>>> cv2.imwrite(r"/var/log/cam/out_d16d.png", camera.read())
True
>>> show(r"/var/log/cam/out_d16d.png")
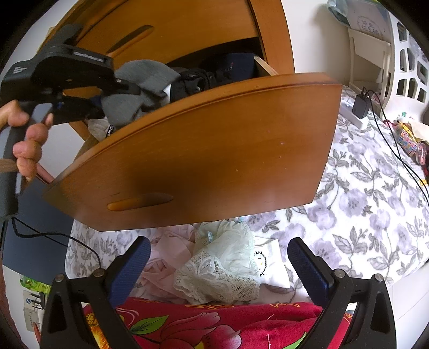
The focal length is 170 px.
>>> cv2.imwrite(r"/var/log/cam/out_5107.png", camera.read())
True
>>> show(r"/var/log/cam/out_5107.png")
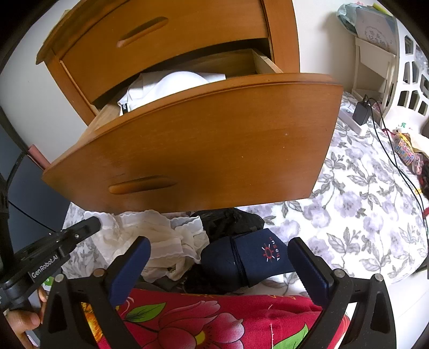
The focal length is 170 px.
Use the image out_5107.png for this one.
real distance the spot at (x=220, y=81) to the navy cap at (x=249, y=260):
9 inches
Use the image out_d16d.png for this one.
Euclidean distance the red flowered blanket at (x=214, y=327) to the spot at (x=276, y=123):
6 inches
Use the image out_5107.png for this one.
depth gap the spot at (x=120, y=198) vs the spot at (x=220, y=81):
4 inches
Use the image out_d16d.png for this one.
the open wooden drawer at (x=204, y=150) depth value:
4 inches
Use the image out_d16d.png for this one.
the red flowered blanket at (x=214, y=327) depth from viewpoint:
4 inches
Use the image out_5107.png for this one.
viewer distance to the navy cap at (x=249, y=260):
9 inches
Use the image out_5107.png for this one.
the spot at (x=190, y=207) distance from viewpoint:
8 inches
